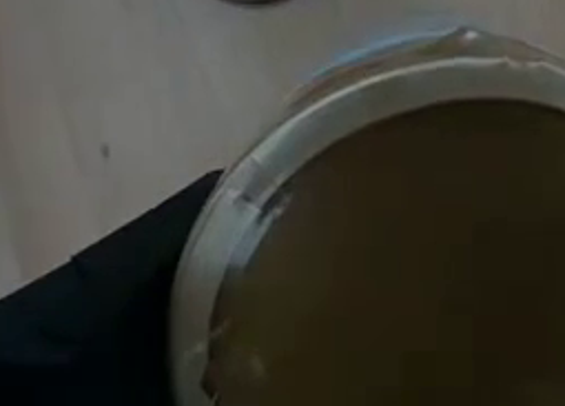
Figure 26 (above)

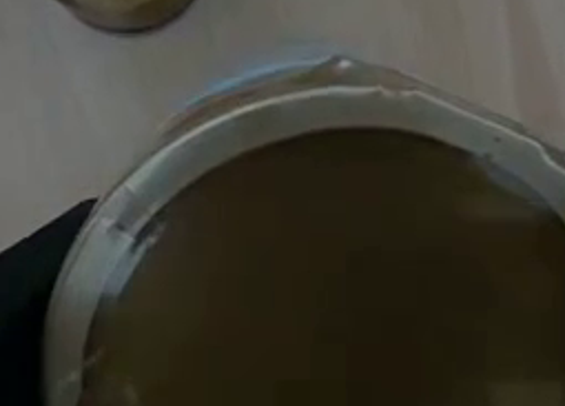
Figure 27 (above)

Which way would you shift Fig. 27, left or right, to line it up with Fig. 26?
right
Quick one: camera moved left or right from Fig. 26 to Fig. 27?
right
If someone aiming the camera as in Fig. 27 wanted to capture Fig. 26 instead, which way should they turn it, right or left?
left
